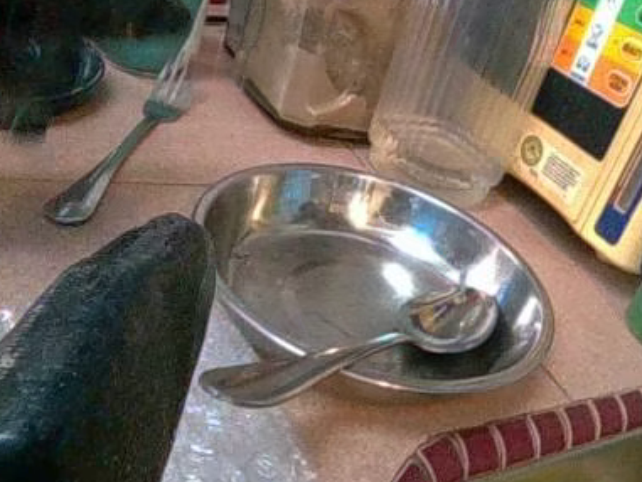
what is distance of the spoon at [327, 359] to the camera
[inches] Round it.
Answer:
9 inches
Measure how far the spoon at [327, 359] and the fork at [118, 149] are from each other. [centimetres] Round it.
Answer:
20 centimetres
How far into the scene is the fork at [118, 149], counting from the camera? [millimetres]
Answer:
372 millimetres
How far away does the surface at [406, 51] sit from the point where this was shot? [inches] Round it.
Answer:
16 inches
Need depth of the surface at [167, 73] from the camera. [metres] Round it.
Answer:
0.47 metres
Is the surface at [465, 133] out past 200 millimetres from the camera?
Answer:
yes
